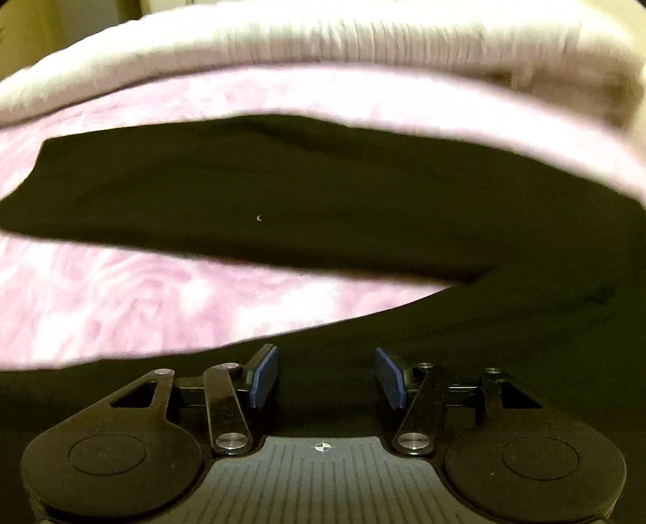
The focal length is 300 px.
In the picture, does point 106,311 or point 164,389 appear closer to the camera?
point 164,389

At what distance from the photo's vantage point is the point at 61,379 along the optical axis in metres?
0.128

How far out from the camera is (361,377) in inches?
5.68

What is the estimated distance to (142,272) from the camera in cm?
20.0

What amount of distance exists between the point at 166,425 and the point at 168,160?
0.945ft

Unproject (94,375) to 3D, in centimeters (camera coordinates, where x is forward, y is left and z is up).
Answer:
(13.4, 13.2, -6.4)

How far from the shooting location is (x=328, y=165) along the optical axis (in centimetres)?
26.7

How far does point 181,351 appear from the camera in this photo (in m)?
0.163

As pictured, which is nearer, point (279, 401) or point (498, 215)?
point (279, 401)

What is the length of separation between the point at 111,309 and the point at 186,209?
0.100 m

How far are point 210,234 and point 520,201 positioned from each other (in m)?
0.281

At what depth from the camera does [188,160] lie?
0.274 meters

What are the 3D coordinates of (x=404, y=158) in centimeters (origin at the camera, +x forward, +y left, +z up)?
(27.9, -7.8, 10.0)

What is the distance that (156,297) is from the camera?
188 mm

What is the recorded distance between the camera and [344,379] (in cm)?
14.4

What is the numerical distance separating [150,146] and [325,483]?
0.364 metres

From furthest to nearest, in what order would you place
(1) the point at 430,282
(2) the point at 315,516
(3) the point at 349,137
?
(3) the point at 349,137
(1) the point at 430,282
(2) the point at 315,516

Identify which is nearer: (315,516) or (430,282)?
(315,516)

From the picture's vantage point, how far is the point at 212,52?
1.432 feet

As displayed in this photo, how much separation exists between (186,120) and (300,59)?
249 mm

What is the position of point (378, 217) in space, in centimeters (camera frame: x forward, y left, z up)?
(23.0, -4.1, 3.4)

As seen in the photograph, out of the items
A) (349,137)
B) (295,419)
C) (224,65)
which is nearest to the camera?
(295,419)

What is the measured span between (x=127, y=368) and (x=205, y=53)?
0.537 m
